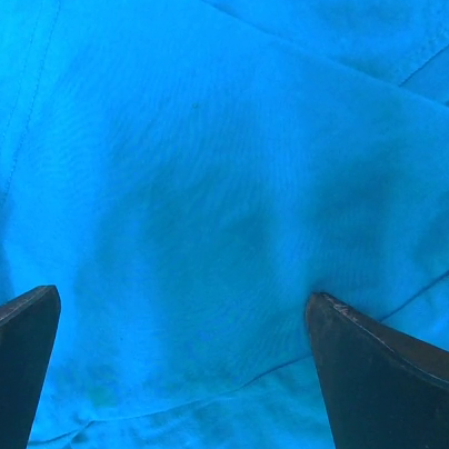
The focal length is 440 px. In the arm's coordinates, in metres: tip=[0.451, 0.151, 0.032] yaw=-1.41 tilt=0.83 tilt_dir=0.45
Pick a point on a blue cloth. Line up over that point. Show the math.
Blue cloth: pixel (195, 157)
Where the gripper would land: (184, 301)
Offset right in the picture ≈ 0.002 m
Offset up in the picture ≈ 0.051 m
Picture right, in the arm's axes = (cos(yaw), sin(yaw)) = (cos(-1.41), sin(-1.41)) = (0.160, -0.987)
Picture up, in the arm's axes = (-sin(yaw), cos(yaw)) = (0.987, 0.160)
Move = offset right * picture right + offset up * picture up = 0.002 * (0.160, -0.987) + 0.051 * (0.987, 0.160) = (0.051, 0.006) m
New position = tip + move = (0.451, 0.151) + (0.051, 0.006) = (0.502, 0.157) m
Distance to move = sqrt(0.051^2 + 0.006^2) = 0.051 m
Lined up before moving (within 0.02 m)? 0.051 >= 0.02, so no
